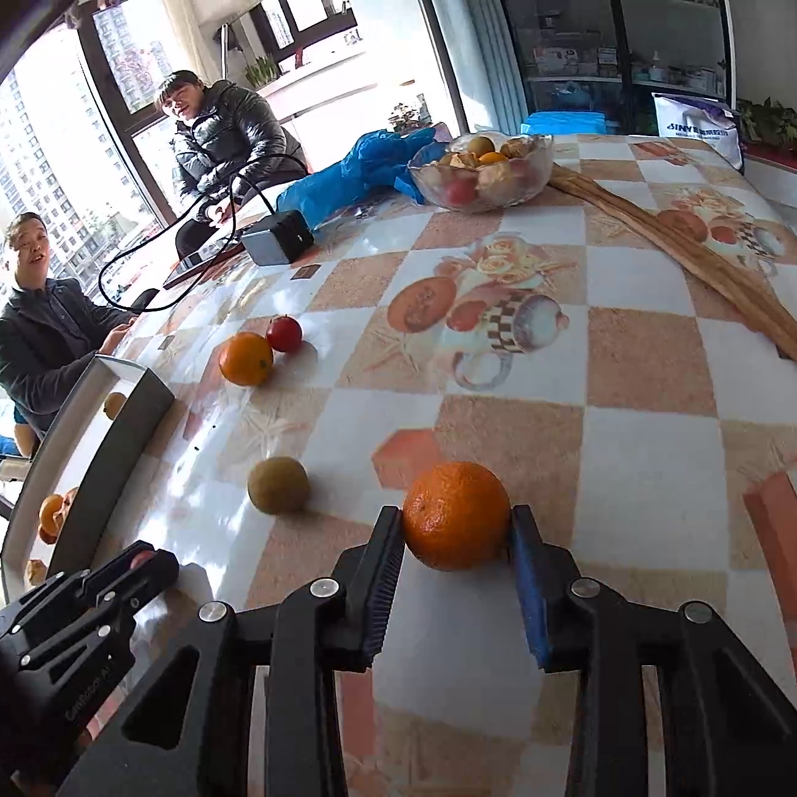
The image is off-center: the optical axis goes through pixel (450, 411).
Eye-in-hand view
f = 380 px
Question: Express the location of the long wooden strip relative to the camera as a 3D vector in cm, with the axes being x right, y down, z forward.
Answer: (15.8, -5.2, 14.6)

